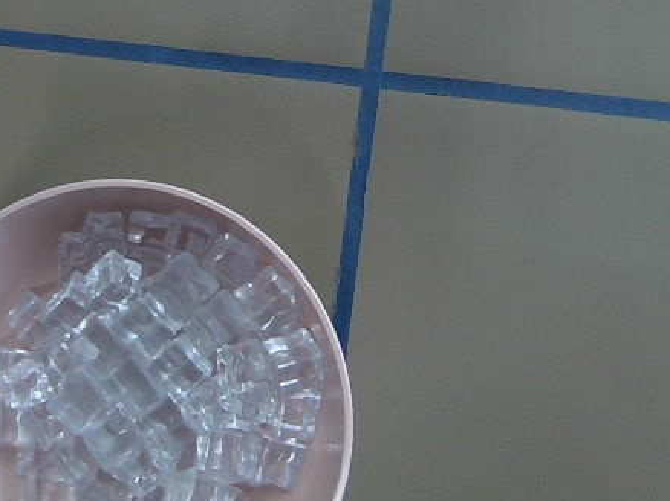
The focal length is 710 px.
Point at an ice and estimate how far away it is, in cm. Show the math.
Location: (231, 257)
Edges: (210, 246), (250, 277)
Size in pixels = sqrt((250 - 210)**2 + (277 - 246)**2) = 51 px
Actual size ~ 2.4 cm
Distance = focal length * actual size / size in pixels = 710 * 2.4 / 51 = 33.4 cm
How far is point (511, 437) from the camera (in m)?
0.38
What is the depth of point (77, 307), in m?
0.34
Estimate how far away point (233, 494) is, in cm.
33.6
